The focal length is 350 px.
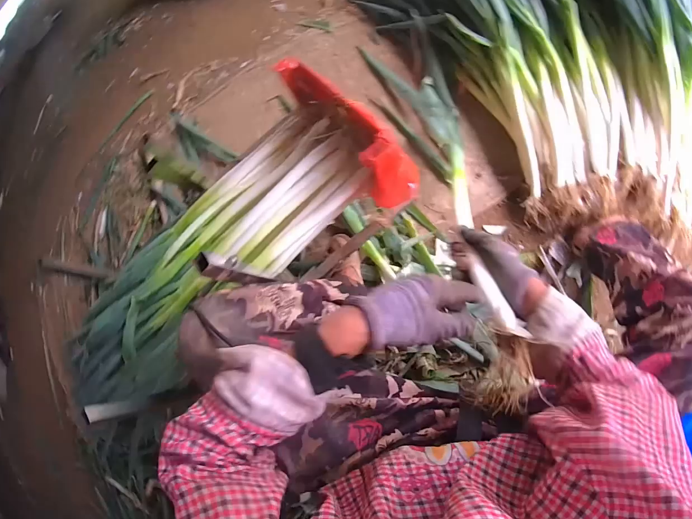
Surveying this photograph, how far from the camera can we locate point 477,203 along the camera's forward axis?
2.505 feet

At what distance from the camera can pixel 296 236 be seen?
0.59 m

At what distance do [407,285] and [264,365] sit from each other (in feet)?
0.47

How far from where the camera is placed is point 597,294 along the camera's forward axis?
2.109ft

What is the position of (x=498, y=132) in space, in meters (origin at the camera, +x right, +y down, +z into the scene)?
(0.356, -0.309, 0.726)

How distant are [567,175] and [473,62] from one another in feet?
1.23

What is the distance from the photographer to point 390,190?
0.54 metres

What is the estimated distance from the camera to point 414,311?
0.29 meters

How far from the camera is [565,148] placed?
2.052ft

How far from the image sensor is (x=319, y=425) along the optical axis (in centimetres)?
37.7

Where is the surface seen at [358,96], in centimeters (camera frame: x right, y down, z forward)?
(2.6, -49.5, 96.2)

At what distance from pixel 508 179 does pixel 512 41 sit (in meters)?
0.35

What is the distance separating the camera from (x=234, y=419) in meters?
0.26

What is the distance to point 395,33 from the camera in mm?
863

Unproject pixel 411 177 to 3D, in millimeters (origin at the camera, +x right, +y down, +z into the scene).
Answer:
(100, -129, 523)

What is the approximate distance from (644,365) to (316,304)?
465mm

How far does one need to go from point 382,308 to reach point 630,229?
1.867 feet

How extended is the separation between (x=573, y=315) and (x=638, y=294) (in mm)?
244
